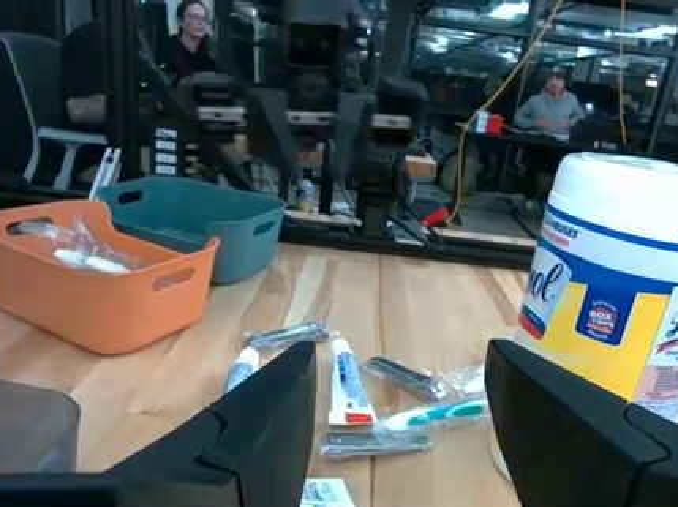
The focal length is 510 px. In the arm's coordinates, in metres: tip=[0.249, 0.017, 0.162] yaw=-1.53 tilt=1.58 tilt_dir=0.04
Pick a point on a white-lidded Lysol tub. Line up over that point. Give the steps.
White-lidded Lysol tub: pixel (648, 223)
Going straight down, the gripper lands: below the image
Offset right in the image ≈ 0.125 m
Offset up in the image ≈ 0.144 m
Image right, in the arm's axes = (cos(yaw), sin(yaw)) = (cos(-1.53), sin(-1.53)) = (0.041, -0.999)
Image up, in the arm's axes = (-sin(yaw), cos(yaw)) = (0.999, 0.041)
Move = offset right · image right + offset up · image up = 0.125 · (0.041, -0.999) + 0.144 · (0.999, 0.041) = (0.149, -0.119) m
New position = tip + move = (0.249, 0.017) + (0.149, -0.119) = (0.398, -0.102) m
Distance to move = √(0.149² + (-0.119)²) = 0.191 m
Lined up already (within 0.02 m)? 0.191 ≥ 0.02, so no
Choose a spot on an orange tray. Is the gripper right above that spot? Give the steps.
Orange tray: pixel (111, 313)
Going straight down, the gripper lands: below the image
Offset right in the image ≈ -0.201 m
Offset up in the image ≈ 0.271 m
Image right, in the arm's axes = (cos(yaw), sin(yaw)) = (cos(-1.53), sin(-1.53)) = (0.041, -0.999)
Image up, in the arm's axes = (-sin(yaw), cos(yaw)) = (0.999, 0.041)
Move = offset right · image right + offset up · image up = -0.201 · (0.041, -0.999) + 0.271 · (0.999, 0.041) = (0.262, 0.212) m
New position = tip + move = (0.249, 0.017) + (0.262, 0.212) = (0.511, 0.229) m
Distance to move = √(0.262² + 0.212²) = 0.337 m
Lined up (within 0.02 m)? 0.337 ≥ 0.02, so no
